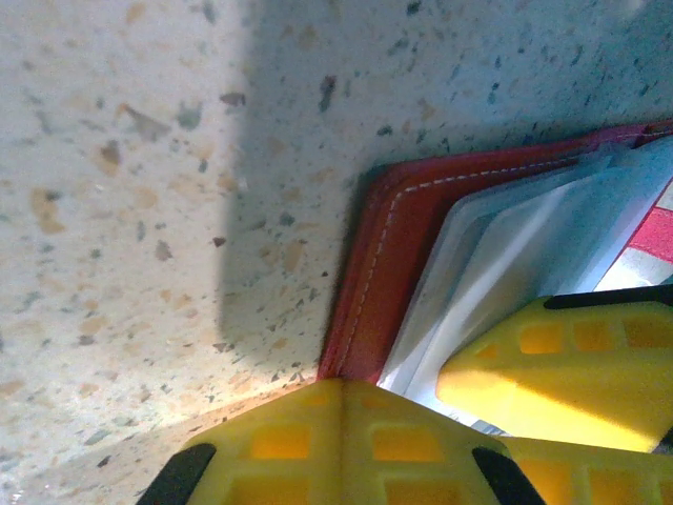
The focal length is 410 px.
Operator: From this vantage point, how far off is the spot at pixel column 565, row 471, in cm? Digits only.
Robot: 8.0
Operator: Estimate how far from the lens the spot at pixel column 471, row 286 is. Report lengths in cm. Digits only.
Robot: 9.3
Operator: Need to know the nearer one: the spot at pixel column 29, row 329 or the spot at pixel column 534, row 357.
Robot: spot at pixel column 29, row 329
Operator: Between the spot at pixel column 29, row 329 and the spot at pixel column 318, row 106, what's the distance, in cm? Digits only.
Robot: 4.2
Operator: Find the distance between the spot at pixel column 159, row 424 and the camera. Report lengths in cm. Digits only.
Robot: 6.7
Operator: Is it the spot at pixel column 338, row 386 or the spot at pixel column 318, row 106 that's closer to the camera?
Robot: spot at pixel column 318, row 106
